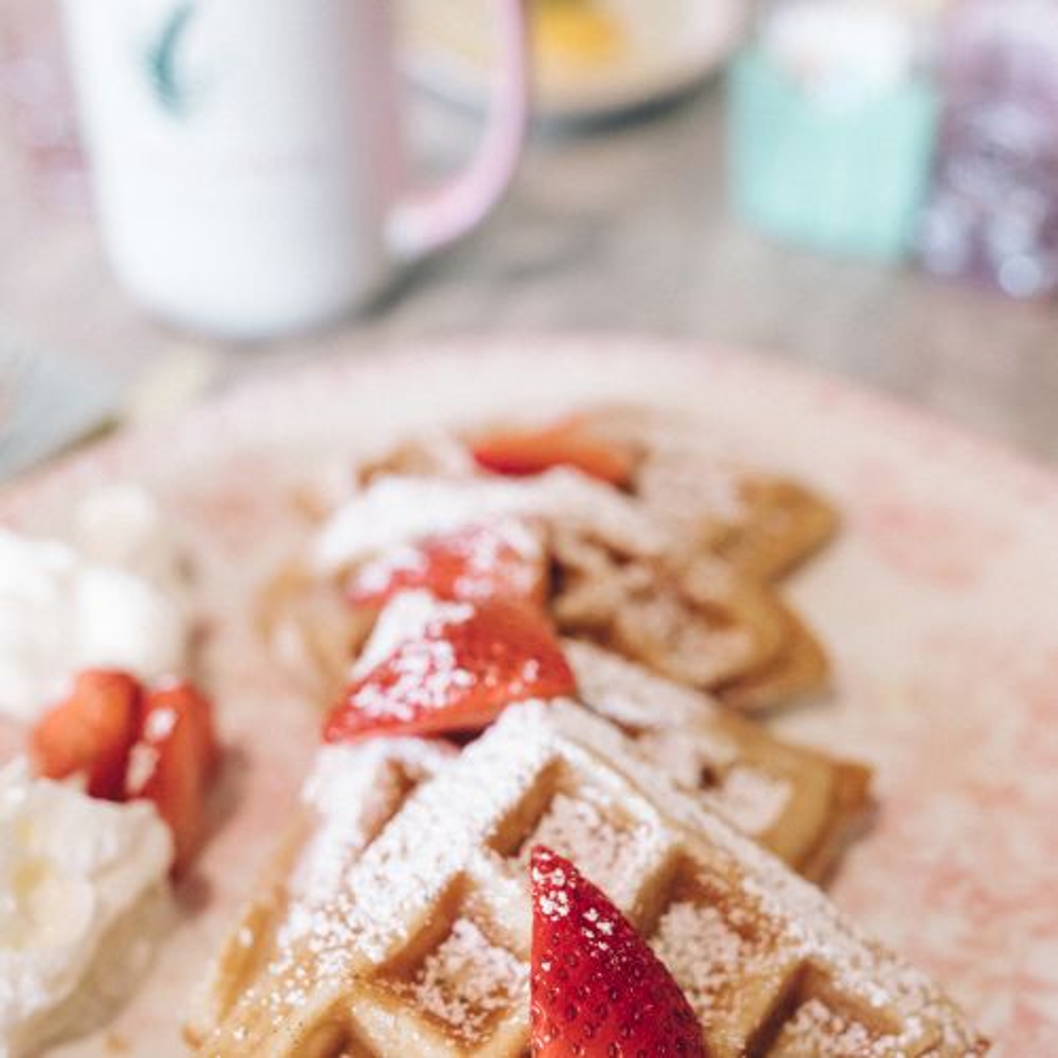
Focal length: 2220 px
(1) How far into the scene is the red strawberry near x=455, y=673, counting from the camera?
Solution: The camera is 0.358 metres from the red strawberry near x=455, y=673.
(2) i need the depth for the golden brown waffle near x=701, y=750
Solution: About 0.376 metres from the camera.
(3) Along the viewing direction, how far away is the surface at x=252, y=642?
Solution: That's 0.428 metres.
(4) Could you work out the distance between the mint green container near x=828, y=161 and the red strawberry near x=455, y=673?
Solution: Best guess: 0.254 metres.
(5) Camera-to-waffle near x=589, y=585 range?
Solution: Depth: 0.400 metres.
